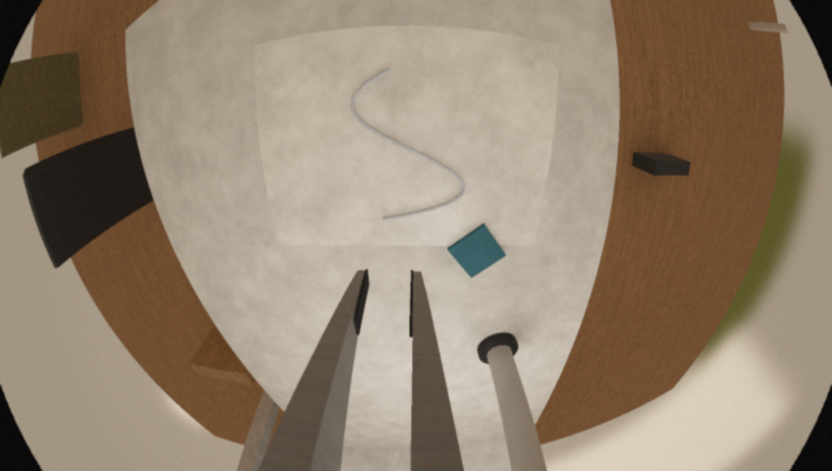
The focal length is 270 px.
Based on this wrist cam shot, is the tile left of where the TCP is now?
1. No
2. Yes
1.
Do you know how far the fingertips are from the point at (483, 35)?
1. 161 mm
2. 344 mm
2.
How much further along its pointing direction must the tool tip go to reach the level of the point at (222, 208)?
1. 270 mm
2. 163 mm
1.
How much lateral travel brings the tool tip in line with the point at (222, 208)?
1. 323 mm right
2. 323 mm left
2.
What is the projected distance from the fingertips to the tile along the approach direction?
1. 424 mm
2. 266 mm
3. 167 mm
2.
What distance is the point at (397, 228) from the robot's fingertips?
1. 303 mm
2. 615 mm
1.
